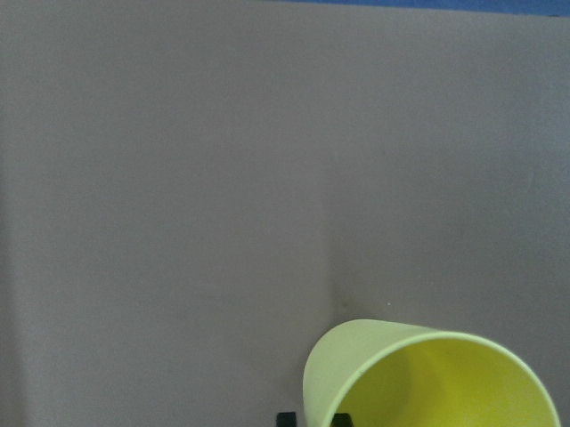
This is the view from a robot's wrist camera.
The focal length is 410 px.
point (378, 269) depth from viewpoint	21 centimetres
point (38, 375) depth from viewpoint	18 centimetres
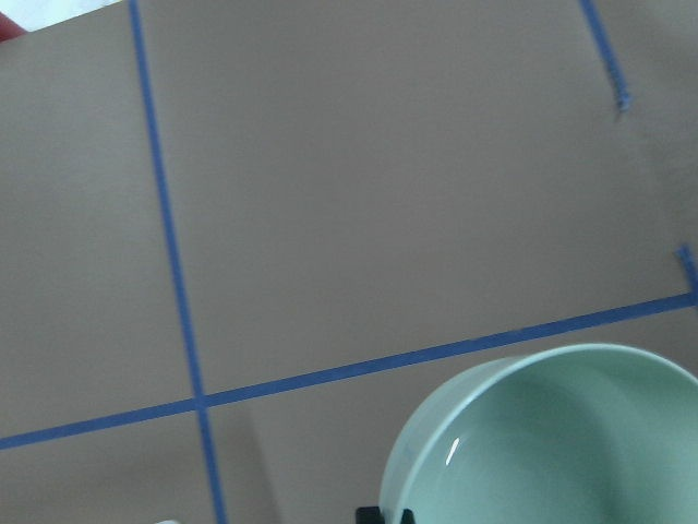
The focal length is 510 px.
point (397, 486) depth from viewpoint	17 centimetres
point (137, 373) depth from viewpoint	44 centimetres
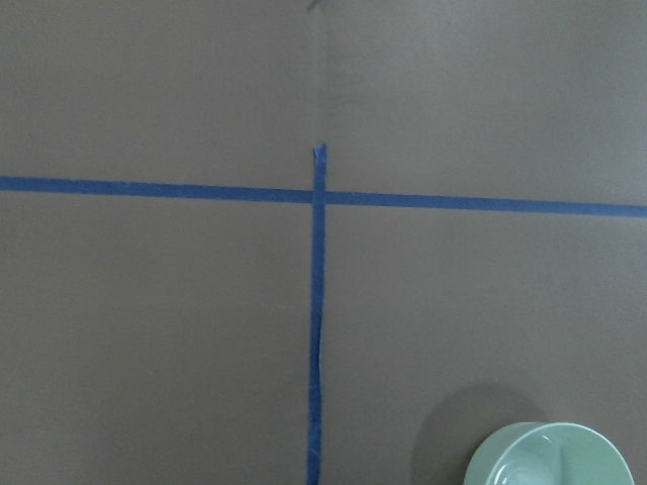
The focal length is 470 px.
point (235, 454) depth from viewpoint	31 centimetres
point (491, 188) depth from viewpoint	37 centimetres
